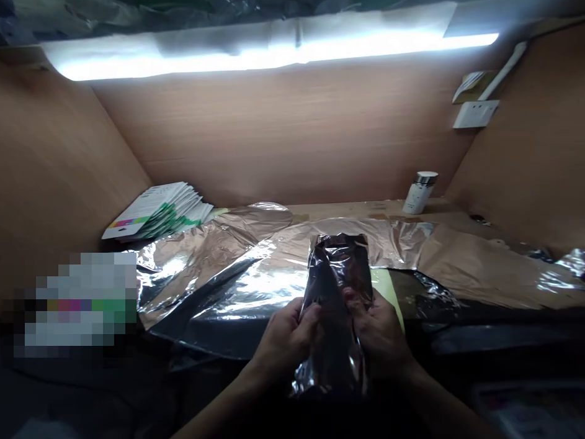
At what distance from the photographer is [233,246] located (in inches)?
23.23

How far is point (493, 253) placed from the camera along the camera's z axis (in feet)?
1.58

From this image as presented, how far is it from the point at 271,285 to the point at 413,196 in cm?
58.8

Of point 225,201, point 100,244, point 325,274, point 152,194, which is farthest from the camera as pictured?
point 225,201

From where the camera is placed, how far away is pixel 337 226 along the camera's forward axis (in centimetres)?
64.8

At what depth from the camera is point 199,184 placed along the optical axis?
816 millimetres

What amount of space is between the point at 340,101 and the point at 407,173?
15.42 inches

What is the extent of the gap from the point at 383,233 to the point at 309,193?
348mm

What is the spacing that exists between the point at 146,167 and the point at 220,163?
303 millimetres

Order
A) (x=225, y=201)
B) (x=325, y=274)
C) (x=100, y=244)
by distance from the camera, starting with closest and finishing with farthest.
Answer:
(x=325, y=274), (x=100, y=244), (x=225, y=201)

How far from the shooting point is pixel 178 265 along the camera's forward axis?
0.52m

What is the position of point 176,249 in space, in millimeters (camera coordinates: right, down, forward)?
(-331, 115, 563)

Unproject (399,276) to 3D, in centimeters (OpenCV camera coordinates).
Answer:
(25.0, 17.5, 45.2)

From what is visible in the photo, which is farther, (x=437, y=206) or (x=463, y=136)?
(x=437, y=206)

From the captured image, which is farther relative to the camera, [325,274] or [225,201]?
[225,201]

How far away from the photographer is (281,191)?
0.80 m

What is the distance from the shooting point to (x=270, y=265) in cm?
51.6

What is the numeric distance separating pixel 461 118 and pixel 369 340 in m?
0.80

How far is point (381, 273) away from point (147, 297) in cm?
54.0

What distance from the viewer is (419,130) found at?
59.5cm

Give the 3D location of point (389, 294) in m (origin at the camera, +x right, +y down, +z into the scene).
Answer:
(0.206, 0.211, 0.411)

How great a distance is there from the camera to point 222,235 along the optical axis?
2.126 feet

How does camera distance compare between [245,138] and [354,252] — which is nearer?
[354,252]
